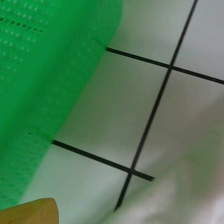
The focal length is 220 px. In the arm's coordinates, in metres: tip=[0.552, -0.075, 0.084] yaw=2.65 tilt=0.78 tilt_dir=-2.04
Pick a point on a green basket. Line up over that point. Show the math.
Green basket: at (12, 65)
Going straight down, the gripper lands at: (146, 206)
Offset right in the image ≈ -0.121 m
Offset up in the image ≈ 0.121 m
Image right, in the arm's axes = (cos(yaw), sin(yaw)) = (cos(2.65), sin(2.65)) = (-0.882, 0.472)
Image up, in the arm's axes = (-sin(yaw), cos(yaw)) = (-0.472, -0.882)
Move = offset right × image right + offset up × image up = -0.121 × (-0.882, 0.472) + 0.121 × (-0.472, -0.882) = (0.050, -0.164) m
Goal = tip + move = (0.552, -0.075) + (0.050, -0.164) = (0.602, -0.239) m
Length of the move = √(0.050² + (-0.164)²) = 0.171 m
Lined up before moving (within 0.02 m)? 0.171 ≥ 0.02, so no
